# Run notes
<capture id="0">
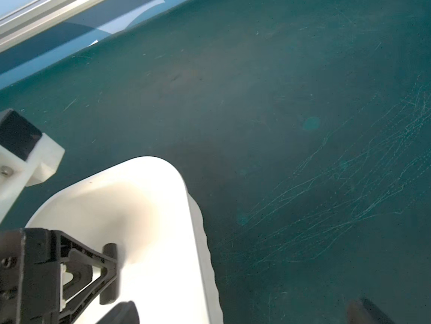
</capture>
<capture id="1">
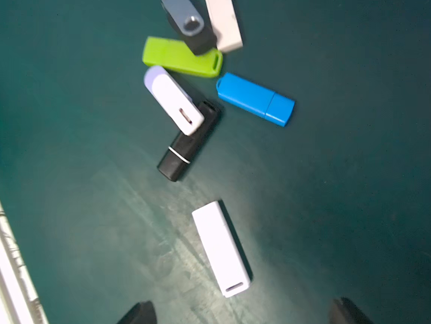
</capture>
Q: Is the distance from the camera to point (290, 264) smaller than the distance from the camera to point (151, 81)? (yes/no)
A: Yes.
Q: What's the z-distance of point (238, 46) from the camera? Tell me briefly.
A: It's 18 centimeters away.
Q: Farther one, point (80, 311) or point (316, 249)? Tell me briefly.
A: Point (80, 311) is the farther one.
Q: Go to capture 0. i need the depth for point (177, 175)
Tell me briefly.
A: Close to 22 centimeters.
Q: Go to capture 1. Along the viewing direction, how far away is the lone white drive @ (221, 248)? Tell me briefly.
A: 16 centimeters or so.
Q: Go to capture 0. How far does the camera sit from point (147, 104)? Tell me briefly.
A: It's about 37 centimeters away.
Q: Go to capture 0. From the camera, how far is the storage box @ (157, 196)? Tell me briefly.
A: Around 26 centimeters.
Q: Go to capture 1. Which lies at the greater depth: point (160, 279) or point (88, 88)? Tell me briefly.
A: Point (88, 88) is further.
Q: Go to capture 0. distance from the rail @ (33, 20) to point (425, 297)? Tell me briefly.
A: My estimate is 62 centimeters.
